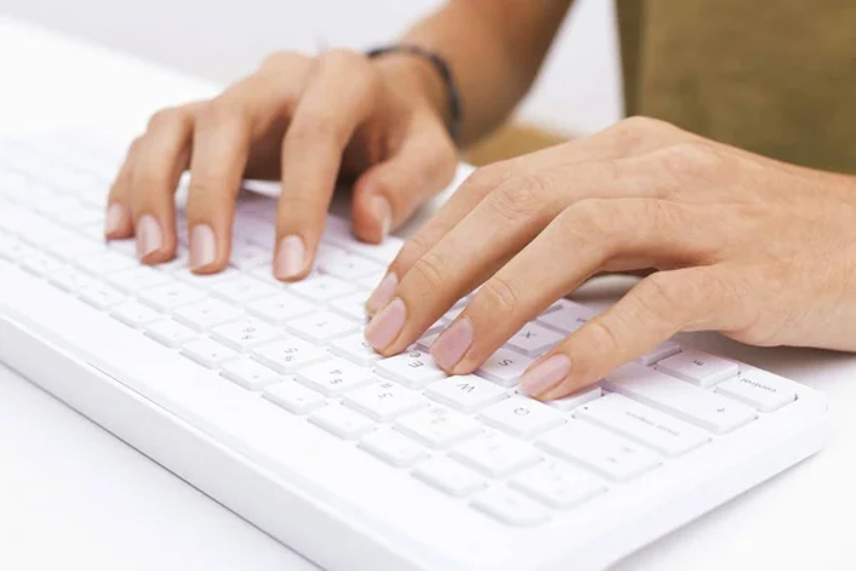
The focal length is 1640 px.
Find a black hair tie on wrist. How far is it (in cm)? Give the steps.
Pixel: (442, 74)
Opposite edges: (401, 44), (462, 120)
Size in the image = √((462 − 401)² + (120 − 44)²) = 97 px
Physical size ≈ 4.0 cm
Depth = focal length × physical size / size in the image = 1640 × 4.0 / 97 = 67.6 cm
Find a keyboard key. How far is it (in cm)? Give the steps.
Pixel: (679, 398)
Opposite edges: (609, 374), (749, 421)
Size in the image = √((749 − 609)² + (421 − 374)²) = 148 px
Physical size ≈ 3.6 cm
Depth = focal length × physical size / size in the image = 1640 × 3.6 / 148 = 39.9 cm
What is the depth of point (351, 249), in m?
0.497
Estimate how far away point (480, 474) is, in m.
0.367
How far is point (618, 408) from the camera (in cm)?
39.5
